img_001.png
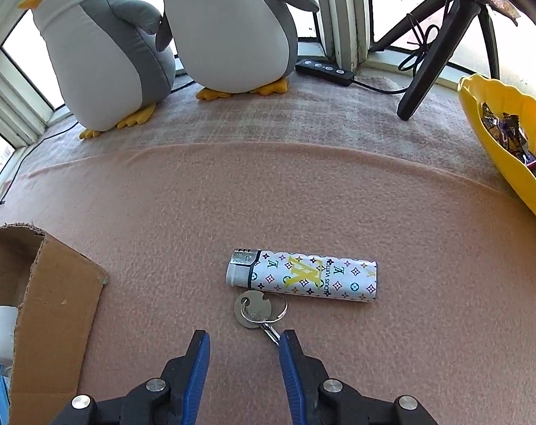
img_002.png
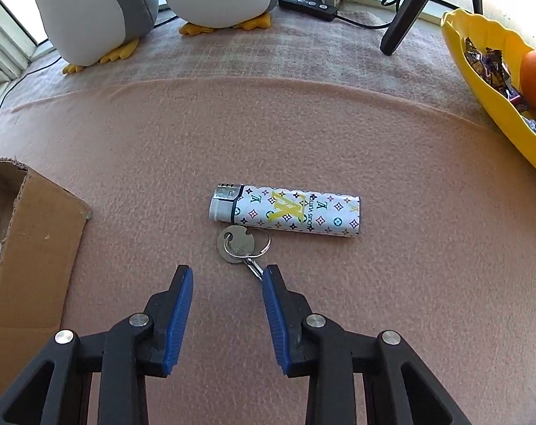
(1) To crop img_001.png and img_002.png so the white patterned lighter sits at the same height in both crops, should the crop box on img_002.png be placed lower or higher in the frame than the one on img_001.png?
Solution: higher
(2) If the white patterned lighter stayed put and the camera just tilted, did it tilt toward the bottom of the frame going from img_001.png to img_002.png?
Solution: yes
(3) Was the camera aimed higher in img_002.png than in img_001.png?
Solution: no
